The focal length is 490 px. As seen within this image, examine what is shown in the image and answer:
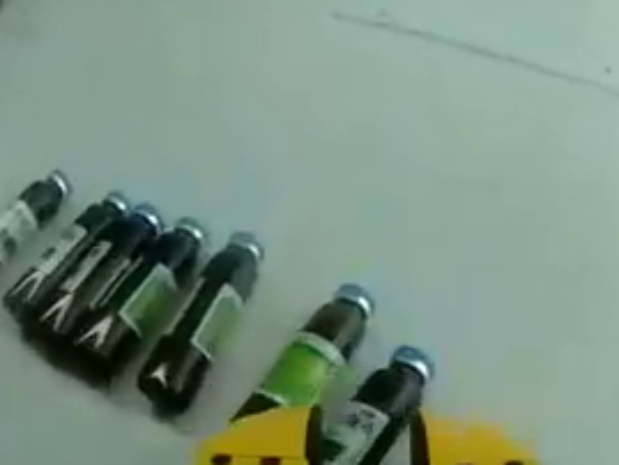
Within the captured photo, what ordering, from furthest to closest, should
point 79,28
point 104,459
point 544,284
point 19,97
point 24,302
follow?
point 79,28, point 19,97, point 544,284, point 24,302, point 104,459

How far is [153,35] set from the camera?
35.7 cm

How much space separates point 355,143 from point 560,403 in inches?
6.40

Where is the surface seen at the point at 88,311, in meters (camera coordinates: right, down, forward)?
(-0.075, 0.028, 0.152)

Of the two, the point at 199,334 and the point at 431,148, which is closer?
the point at 199,334

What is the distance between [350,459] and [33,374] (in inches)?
4.47

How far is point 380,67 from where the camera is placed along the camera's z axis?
0.318m

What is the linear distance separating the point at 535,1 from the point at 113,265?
525mm

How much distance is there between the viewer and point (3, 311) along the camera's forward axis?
0.549 ft

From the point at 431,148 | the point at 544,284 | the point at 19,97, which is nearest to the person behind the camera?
the point at 544,284

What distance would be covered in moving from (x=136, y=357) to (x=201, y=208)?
0.256 feet

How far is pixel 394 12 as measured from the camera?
1.323 ft

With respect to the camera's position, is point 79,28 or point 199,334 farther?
point 79,28

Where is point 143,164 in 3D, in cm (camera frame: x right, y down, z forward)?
(-8.5, -3.2, 23.6)

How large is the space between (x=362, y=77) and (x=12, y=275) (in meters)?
0.238

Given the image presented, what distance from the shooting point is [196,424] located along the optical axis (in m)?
0.142

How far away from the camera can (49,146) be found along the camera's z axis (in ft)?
0.808

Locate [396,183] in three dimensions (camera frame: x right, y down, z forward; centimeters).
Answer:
(4.1, -2.3, 22.7)

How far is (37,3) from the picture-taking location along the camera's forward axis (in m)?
0.439

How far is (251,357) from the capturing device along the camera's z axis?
0.528ft

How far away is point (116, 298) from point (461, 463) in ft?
0.397

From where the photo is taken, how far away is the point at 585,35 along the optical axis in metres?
0.400

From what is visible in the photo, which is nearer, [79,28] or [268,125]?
[268,125]
